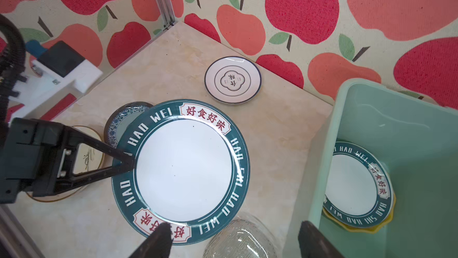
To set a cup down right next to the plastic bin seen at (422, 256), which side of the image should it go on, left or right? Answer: Right.
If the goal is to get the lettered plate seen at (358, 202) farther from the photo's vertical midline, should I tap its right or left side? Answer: Left.
